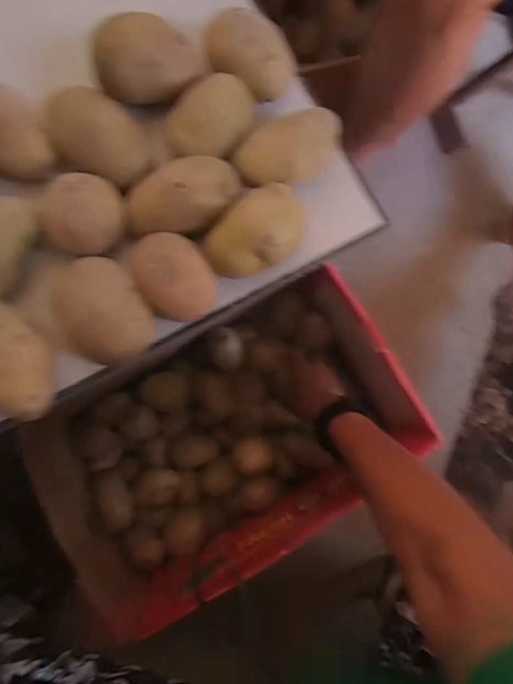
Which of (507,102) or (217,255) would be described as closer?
(217,255)

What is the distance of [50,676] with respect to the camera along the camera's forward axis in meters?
0.30

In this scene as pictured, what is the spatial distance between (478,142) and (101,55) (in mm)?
735

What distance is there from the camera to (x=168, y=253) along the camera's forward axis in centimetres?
29.1

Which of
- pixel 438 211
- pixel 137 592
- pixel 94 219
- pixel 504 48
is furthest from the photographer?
pixel 504 48

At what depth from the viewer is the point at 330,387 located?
1.633ft

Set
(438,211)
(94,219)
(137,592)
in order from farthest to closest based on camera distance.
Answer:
(438,211), (137,592), (94,219)

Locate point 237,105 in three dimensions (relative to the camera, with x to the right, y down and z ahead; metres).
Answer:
(-0.014, -0.176, 0.312)

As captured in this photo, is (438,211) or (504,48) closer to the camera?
(438,211)

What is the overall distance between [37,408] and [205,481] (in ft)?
1.14

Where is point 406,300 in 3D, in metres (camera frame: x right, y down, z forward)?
(0.273, -0.075, 0.762)

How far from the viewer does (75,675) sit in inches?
12.35

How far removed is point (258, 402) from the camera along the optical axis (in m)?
0.57

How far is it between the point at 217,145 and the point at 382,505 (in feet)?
0.97

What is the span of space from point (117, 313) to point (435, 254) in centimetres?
63.4

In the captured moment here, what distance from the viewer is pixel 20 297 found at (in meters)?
0.29

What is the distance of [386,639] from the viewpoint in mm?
399

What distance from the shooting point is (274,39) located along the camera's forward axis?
325 mm

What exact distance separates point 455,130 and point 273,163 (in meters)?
0.63

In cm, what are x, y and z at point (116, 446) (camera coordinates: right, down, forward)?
(-19.1, 14.2, 57.3)

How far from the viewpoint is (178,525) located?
1.766ft

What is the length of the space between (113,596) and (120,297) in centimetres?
33.5
